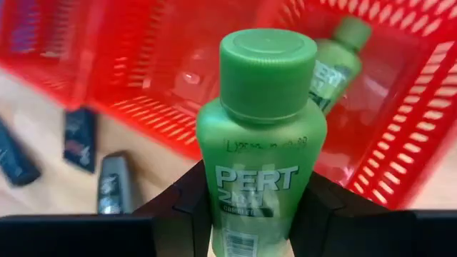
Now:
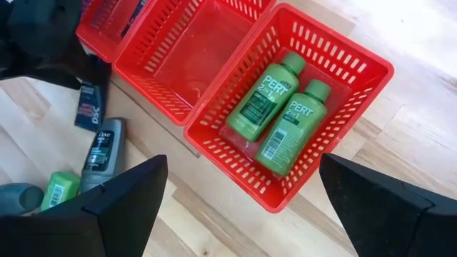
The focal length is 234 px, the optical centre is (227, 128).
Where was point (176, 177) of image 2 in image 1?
hidden
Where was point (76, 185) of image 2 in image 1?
hidden
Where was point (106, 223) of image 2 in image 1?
on the gripper
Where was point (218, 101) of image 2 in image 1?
hidden
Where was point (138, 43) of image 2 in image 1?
[108, 57]
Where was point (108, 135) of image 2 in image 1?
[114, 179]
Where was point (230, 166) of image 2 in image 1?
hidden
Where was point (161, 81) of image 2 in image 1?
[156, 94]
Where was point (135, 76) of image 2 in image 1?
[120, 102]
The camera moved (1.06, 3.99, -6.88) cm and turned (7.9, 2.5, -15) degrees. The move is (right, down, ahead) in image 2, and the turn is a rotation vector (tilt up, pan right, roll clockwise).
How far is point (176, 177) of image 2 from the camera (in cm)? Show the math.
Same point in image 1: hidden, so can't triangulate
Depth ≈ 28.4 cm
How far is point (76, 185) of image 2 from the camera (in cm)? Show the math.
Same point in image 1: hidden, so can't triangulate
Depth ≈ 31.1 cm
